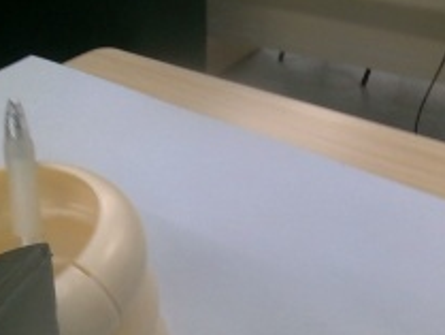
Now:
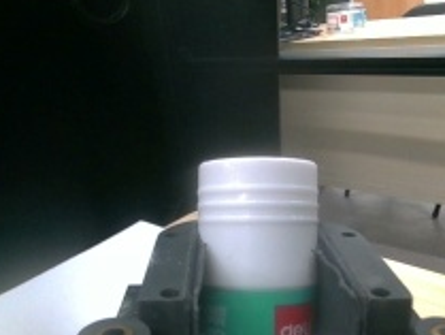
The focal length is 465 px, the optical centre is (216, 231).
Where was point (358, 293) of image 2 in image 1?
on the gripper
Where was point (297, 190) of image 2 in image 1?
moved
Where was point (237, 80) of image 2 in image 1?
out of view
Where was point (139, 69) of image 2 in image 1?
out of view
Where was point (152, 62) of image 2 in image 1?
out of view
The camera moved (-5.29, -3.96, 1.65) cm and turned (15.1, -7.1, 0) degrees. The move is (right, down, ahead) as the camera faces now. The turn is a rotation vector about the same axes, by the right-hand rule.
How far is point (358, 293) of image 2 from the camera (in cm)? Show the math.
Match in image 1: it moves with the camera, so can't triangulate
Depth ≈ 7.5 cm
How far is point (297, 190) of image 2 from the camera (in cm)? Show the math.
Match in image 1: it moved, so can't triangulate
Depth ≈ 9.2 cm
